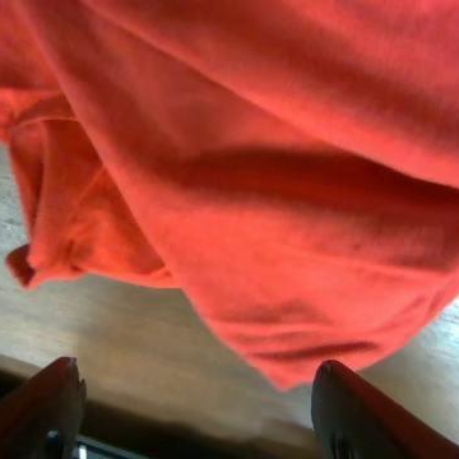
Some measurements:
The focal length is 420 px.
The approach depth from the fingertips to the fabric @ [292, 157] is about 7.6cm.
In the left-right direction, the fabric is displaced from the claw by 3.4cm right.
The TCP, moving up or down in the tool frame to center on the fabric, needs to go 3.2cm up.
